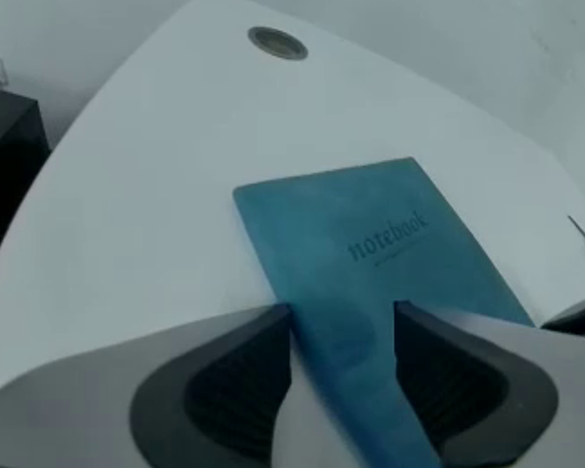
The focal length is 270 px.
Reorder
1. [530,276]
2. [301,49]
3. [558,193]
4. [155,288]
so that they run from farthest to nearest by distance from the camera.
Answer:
[558,193], [301,49], [530,276], [155,288]

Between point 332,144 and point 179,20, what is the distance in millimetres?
194

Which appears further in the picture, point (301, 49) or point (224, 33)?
point (301, 49)

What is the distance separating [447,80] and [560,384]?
740mm

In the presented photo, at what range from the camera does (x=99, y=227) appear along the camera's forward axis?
11.3 cm

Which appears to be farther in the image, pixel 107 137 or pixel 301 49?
pixel 301 49

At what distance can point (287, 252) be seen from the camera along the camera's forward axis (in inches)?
5.28

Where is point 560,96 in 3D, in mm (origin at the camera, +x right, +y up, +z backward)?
(860, 404, -537)

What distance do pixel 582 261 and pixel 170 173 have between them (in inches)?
19.32

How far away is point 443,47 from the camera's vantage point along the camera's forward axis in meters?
0.471

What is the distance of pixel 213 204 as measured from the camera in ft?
0.454

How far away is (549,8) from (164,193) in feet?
2.850

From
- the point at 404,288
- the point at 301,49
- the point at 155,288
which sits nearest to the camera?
the point at 155,288

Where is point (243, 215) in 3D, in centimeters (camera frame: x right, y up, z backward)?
(-2.5, 0.9, -13.9)

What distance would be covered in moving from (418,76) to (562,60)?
0.609 m

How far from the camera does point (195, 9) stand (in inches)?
8.78

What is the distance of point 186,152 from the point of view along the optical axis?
0.146 meters

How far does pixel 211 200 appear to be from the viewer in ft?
0.455

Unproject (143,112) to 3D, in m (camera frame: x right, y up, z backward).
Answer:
(-0.093, 0.068, -0.147)

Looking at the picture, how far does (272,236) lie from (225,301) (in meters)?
0.037

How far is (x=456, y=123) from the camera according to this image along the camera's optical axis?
1.030 feet

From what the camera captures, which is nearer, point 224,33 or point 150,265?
point 150,265

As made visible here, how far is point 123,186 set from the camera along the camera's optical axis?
0.124 metres
